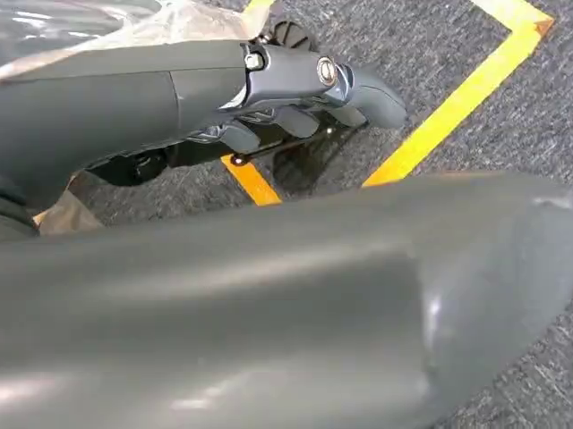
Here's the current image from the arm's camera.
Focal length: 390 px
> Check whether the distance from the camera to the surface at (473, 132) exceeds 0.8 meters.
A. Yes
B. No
B
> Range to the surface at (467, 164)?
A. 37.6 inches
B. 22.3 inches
B
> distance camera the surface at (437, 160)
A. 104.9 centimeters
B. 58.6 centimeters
B
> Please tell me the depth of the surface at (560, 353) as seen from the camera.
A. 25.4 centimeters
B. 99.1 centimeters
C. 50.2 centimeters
C
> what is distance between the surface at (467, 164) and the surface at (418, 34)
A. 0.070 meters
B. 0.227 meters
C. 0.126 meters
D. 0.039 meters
B
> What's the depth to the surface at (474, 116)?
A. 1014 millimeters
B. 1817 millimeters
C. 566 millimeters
C
